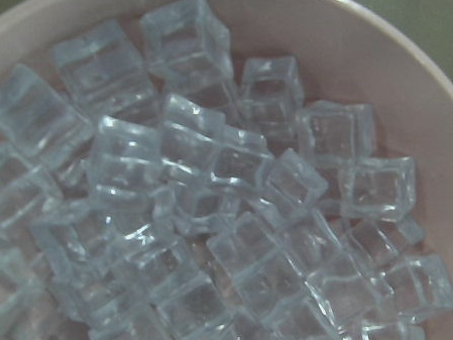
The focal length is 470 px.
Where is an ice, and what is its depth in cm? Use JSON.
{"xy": [100, 66], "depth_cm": 15.4}
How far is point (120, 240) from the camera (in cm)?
17.6
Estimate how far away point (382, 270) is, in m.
0.192
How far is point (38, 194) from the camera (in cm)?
16.1
